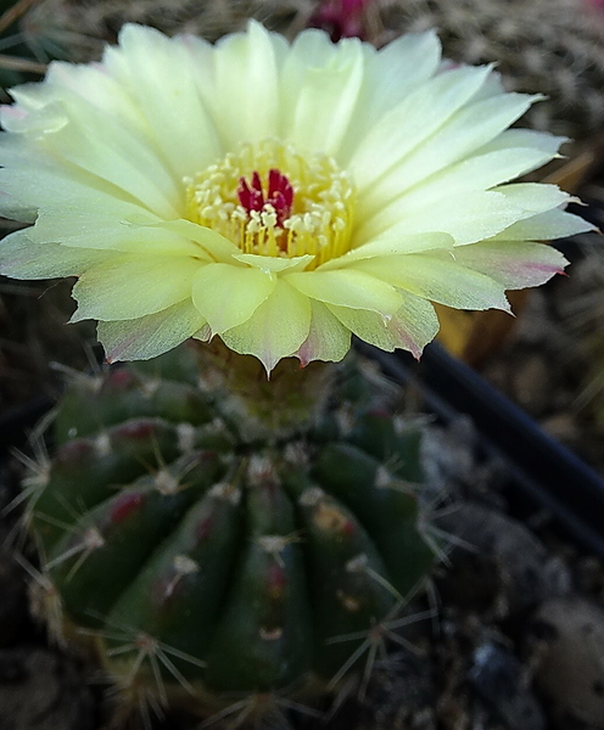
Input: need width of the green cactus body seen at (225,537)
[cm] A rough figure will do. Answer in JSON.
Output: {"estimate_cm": 4}
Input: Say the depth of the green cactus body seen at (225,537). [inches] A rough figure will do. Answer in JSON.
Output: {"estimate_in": 5}
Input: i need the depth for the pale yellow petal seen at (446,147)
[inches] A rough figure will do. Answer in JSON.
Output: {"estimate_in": 5}
